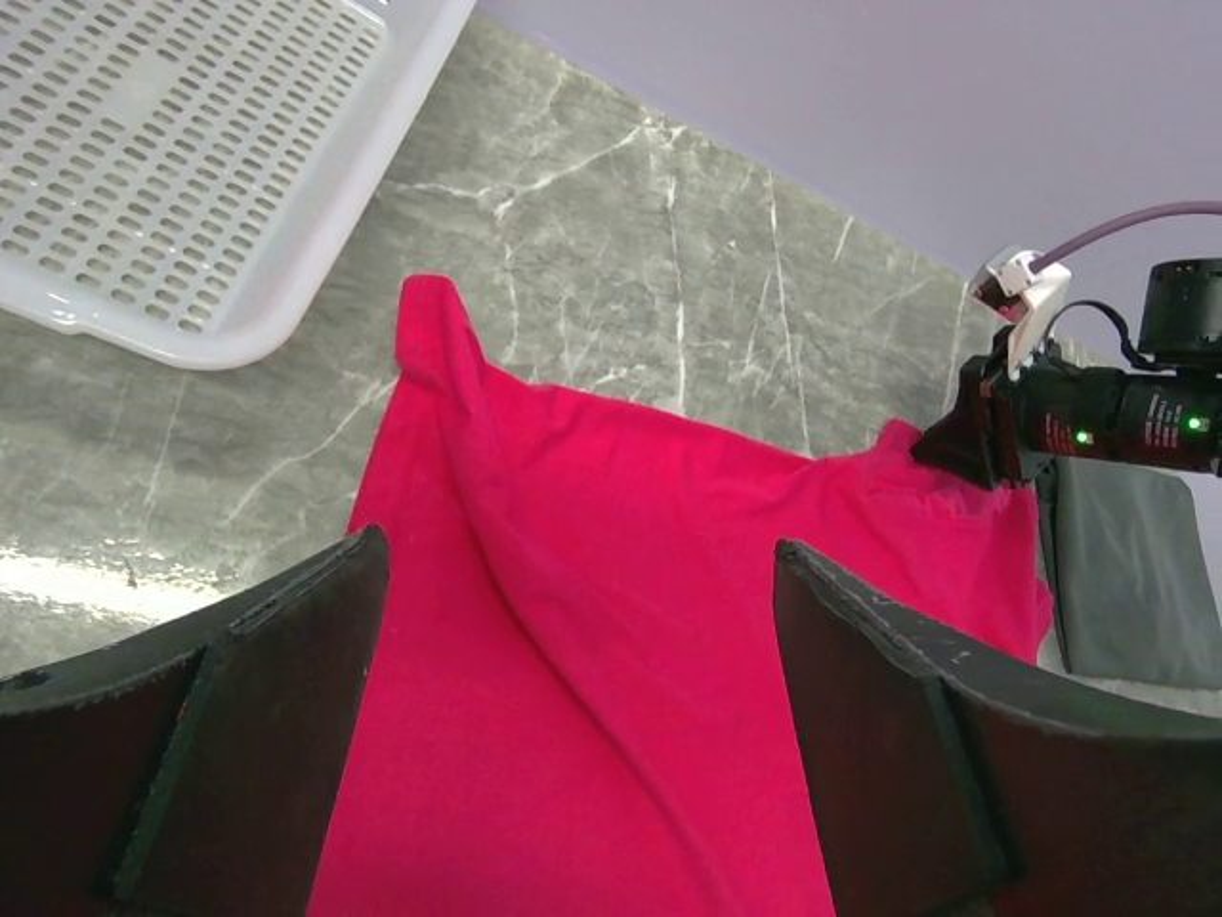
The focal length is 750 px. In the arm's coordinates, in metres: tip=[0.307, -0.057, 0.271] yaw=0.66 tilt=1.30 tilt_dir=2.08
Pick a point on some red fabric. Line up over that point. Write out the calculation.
Red fabric: pixel (575, 746)
Where the gripper would land: (341, 672)
Gap right in the picture: about 0.127 m
Gap up in the picture: about -0.029 m
Picture right, in the arm's axes = (cos(yaw), sin(yaw)) = (cos(0.66), sin(0.66)) = (0.790, 0.613)
Picture up, in the arm's axes = (-sin(yaw), cos(yaw)) = (-0.613, 0.790)
Move = gap right * picture right + gap up * picture up = 0.127 * (0.790, 0.613) + (-0.029) * (-0.613, 0.790) = (0.118, 0.055) m
New position = tip + move = (0.307, -0.057) + (0.118, 0.055) = (0.425, -0.002) m
Length of the move = sqrt(0.118^2 + 0.055^2) = 0.130 m
Lined up already (within 0.02 m)? 0.130 >= 0.02, so no
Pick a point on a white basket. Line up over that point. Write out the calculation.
White basket: pixel (197, 148)
Where the gripper would land: (341, 672)
Gap right in the picture: about -0.117 m
Gap up in the picture: about 0.264 m
Picture right, in the arm's axes = (cos(yaw), sin(yaw)) = (cos(0.66), sin(0.66)) = (0.790, 0.613)
Picture up, in the arm's axes = (-sin(yaw), cos(yaw)) = (-0.613, 0.790)
Move = gap right * picture right + gap up * picture up = -0.117 * (0.790, 0.613) + 0.264 * (-0.613, 0.790) = (-0.254, 0.137) m
New position = tip + move = (0.307, -0.057) + (-0.254, 0.137) = (0.053, 0.080) m
Length of the move = sqrt((-0.254)^2 + 0.137^2) = 0.289 m
Lined up already (within 0.02 m)? 0.289 >= 0.02, so no
